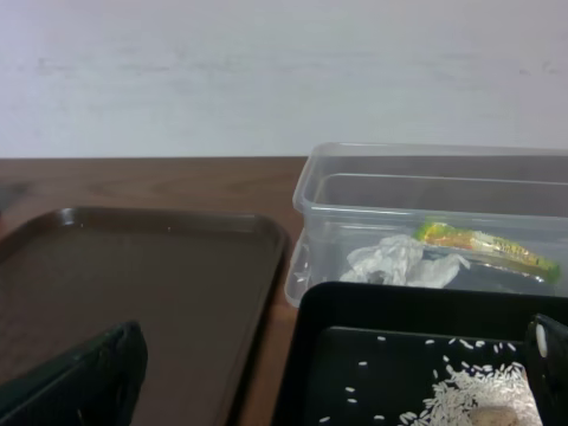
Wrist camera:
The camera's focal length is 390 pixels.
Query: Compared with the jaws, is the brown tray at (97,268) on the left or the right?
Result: Left
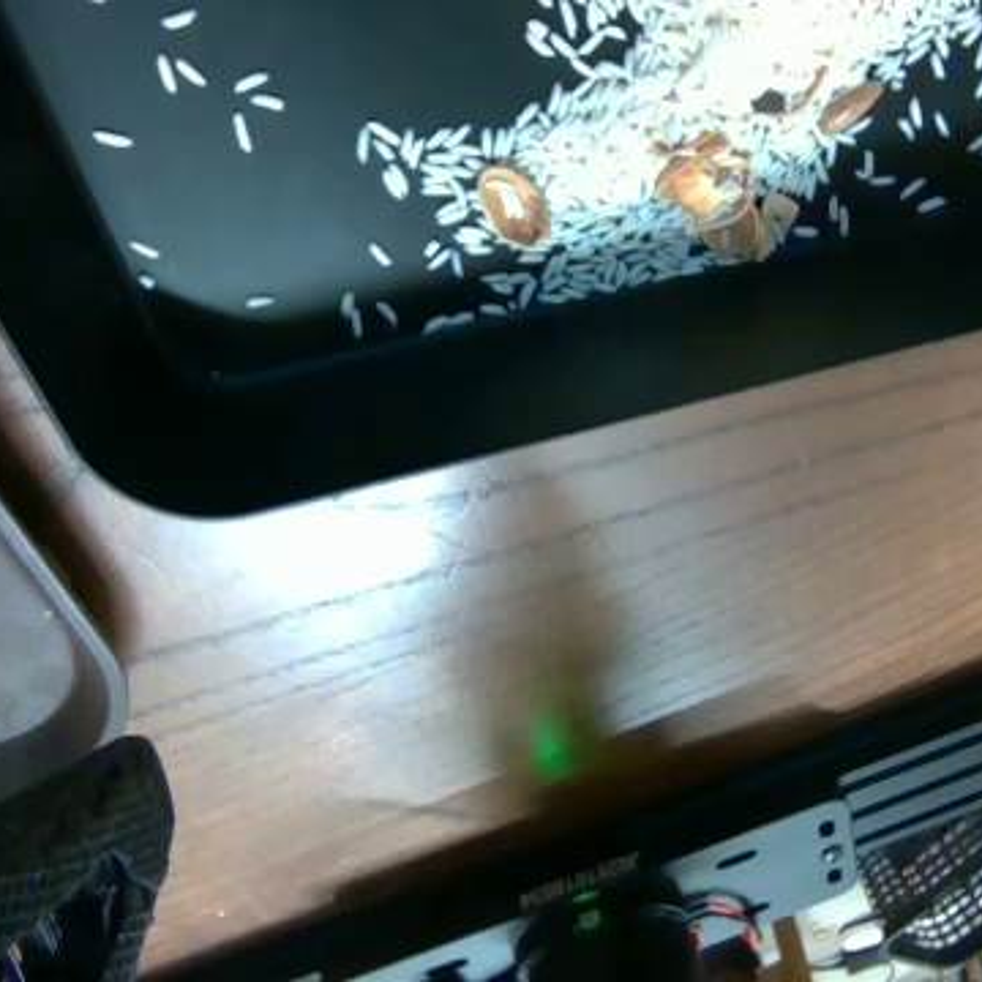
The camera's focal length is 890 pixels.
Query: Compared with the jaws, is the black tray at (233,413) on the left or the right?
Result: Left
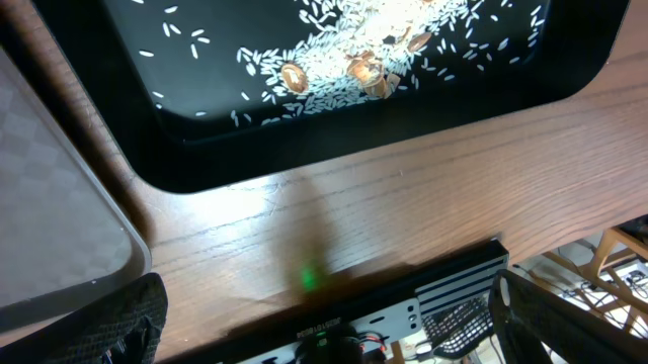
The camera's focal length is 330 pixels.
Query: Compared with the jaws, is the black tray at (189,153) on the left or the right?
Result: Left
